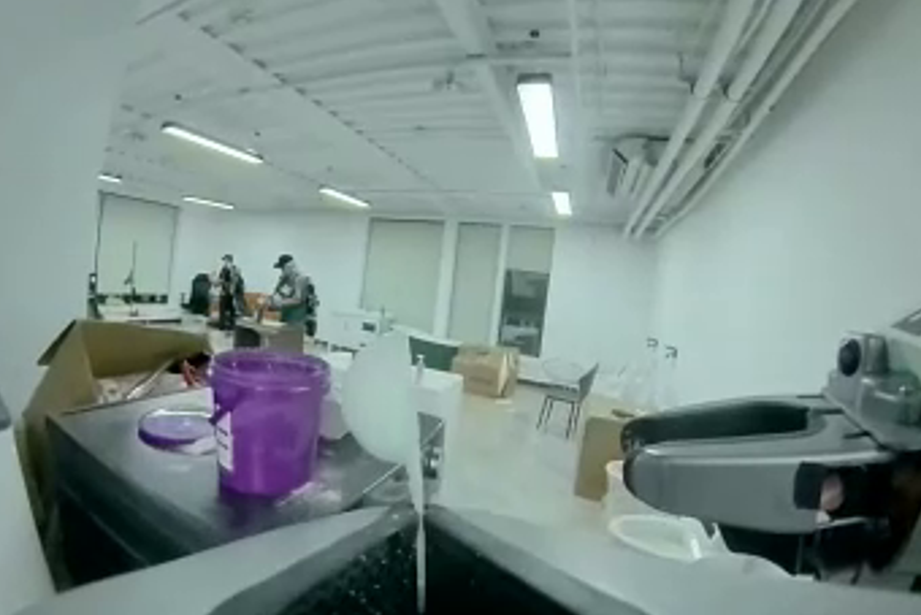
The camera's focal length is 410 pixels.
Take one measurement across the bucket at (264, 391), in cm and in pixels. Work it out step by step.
Actual span ≈ 13.3 cm
Opposite edges: (215, 423), (318, 423)
Apparent span = 318 - 215 = 103 px
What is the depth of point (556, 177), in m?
4.124
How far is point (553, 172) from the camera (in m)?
3.968
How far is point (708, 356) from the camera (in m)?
2.535
